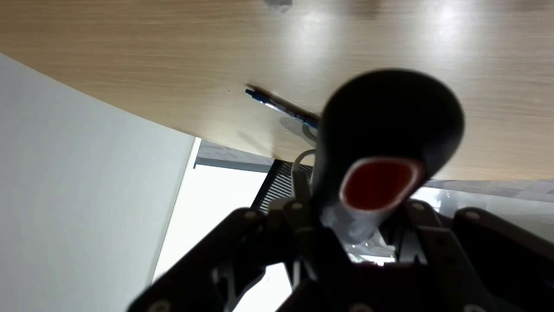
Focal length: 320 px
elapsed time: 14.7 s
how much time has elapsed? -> 14.7 seconds have elapsed.
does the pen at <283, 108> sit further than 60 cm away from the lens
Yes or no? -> No
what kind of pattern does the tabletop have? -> the tabletop has a light wood grain pattern.
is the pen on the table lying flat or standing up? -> the pen is lying flat on the table.
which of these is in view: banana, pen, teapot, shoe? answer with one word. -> pen
